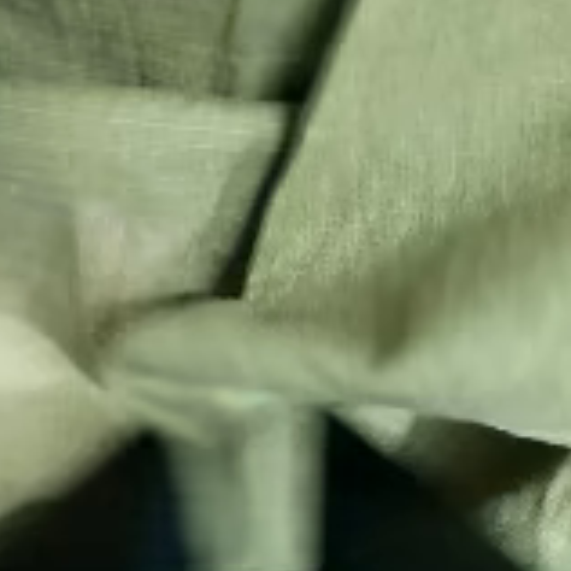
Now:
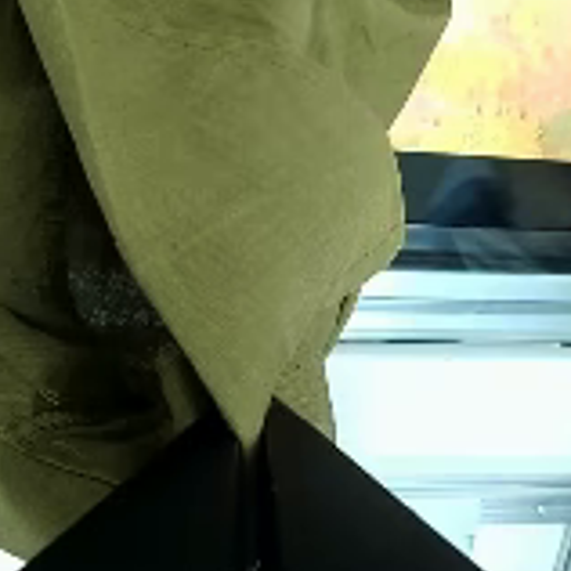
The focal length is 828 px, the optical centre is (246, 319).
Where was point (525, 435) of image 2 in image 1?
out of view
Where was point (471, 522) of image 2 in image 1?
out of view
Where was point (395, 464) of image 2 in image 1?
out of view
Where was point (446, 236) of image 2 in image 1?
out of view
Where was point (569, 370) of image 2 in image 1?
out of view
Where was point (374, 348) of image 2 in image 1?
out of view
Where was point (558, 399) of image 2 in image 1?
out of view
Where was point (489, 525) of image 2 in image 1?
out of view
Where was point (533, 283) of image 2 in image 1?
out of view
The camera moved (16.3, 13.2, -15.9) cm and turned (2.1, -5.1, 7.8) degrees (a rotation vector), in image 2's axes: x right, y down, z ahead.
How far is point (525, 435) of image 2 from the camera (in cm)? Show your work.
Same point in image 1: out of view, so can't triangulate
Depth ≈ 54.0 cm
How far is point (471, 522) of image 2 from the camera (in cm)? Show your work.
Same point in image 1: out of view, so can't triangulate
Depth ≈ 55.8 cm
